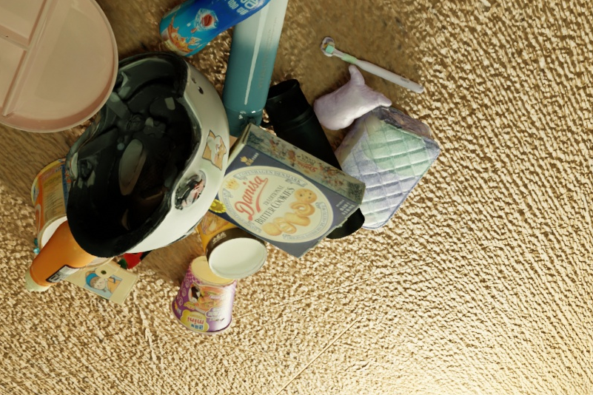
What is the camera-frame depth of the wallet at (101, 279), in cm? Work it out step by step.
Edges: (69, 276), (124, 300)
True size parallel to the image plane ≈ 10.2 cm
Size in pixels = √((124 − 69)² + (300 − 276)²) = 60 px
Focal length ≈ 680 px
Distance from the camera = focal length × true size / size in pixels = 680 × 10.2 / 60 = 115.6 cm
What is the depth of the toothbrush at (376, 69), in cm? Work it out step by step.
Edges: (321, 41), (420, 93)
True size parallel to the image plane ≈ 16.2 cm
Size in pixels = √((420 − 321)² + (93 − 41)²) = 112 px
Distance from the camera = focal length × true size / size in pixels = 680 × 16.2 / 112 = 98.4 cm
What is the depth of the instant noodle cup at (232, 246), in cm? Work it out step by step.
Edges: (196, 227), (263, 265)
True size parallel to the image plane ≈ 12.2 cm
Size in pixels = √((263 − 196)² + (265 − 227)²) = 77 px
Distance from the camera = focal length × true size / size in pixels = 680 × 12.2 / 77 = 107.7 cm
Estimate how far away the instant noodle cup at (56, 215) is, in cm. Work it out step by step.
Edges: (50, 163), (95, 266)
True size parallel to the image plane ≈ 16.9 cm
Size in pixels = √((95 − 50)² + (266 − 163)²) = 112 px
Distance from the camera = focal length × true size / size in pixels = 680 × 16.9 / 112 = 102.6 cm
